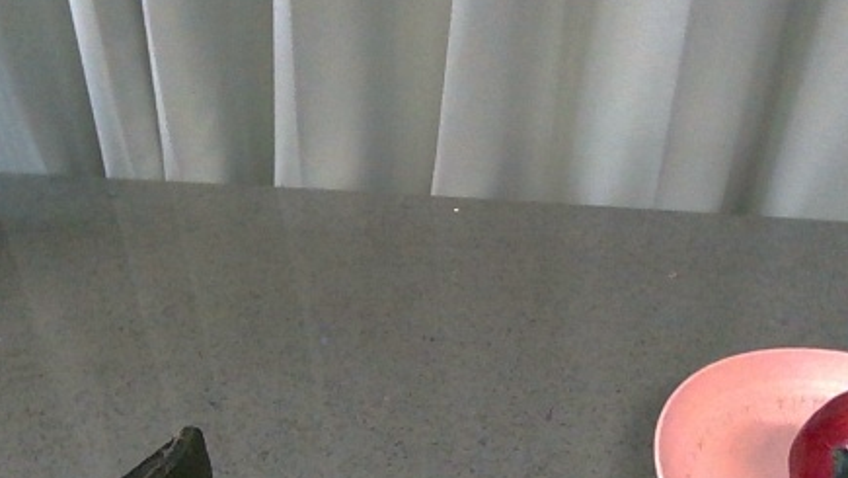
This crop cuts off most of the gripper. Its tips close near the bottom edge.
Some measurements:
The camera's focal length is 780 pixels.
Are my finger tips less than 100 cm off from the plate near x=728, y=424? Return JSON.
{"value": true}
